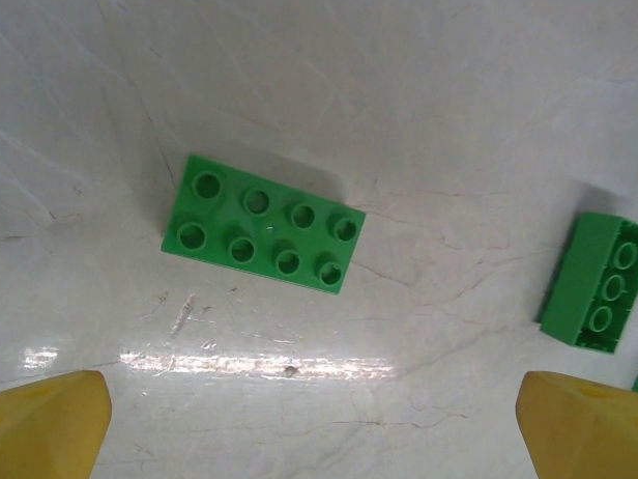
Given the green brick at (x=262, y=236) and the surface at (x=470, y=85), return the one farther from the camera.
surface at (x=470, y=85)

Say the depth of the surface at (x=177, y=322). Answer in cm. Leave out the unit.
14.9

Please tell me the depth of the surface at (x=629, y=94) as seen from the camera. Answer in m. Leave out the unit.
0.202

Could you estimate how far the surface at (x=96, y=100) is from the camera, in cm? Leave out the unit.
12.6

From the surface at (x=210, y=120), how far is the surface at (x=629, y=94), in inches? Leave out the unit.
8.0

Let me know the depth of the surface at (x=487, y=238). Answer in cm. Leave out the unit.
19.0

